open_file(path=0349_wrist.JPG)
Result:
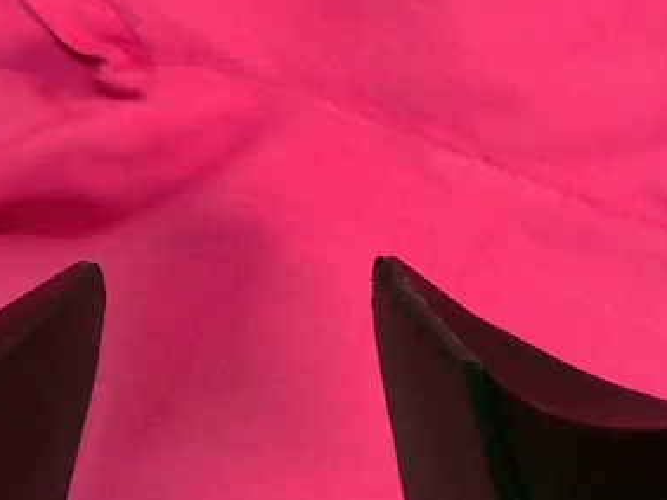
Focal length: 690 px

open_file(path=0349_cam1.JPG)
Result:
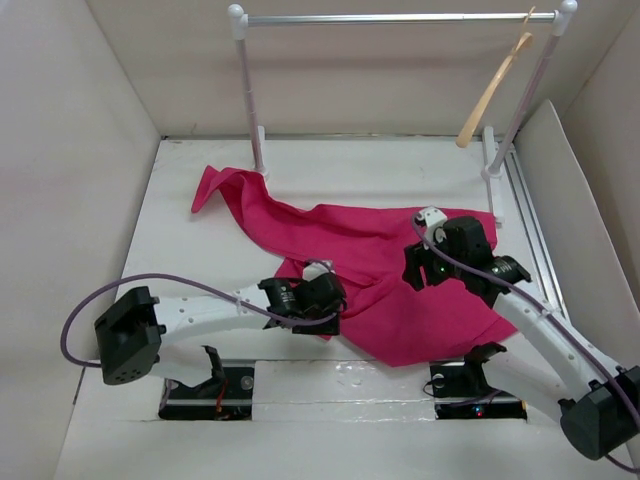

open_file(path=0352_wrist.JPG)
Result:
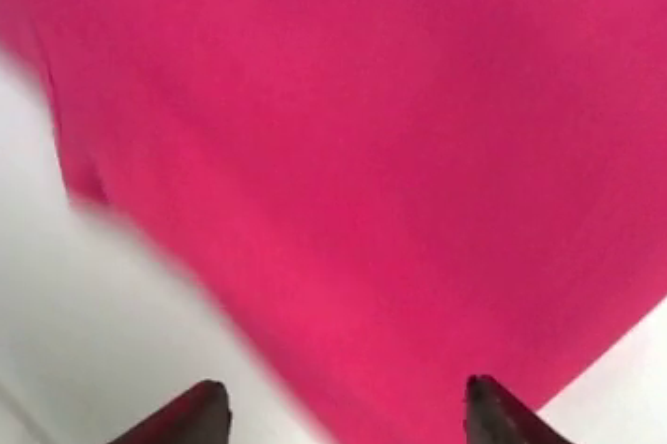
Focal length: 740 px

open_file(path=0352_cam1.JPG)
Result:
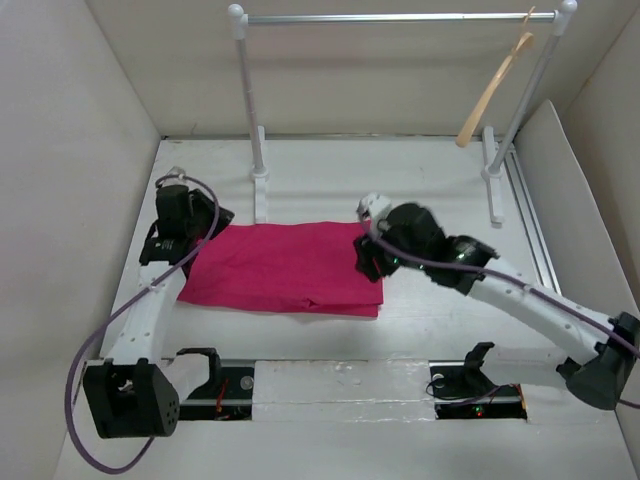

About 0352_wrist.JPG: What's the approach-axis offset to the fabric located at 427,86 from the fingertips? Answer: Around 0.192 m.
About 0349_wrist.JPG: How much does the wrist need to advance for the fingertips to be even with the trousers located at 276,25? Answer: Around 0.111 m.
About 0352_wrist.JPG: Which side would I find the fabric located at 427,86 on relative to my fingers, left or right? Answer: Right.
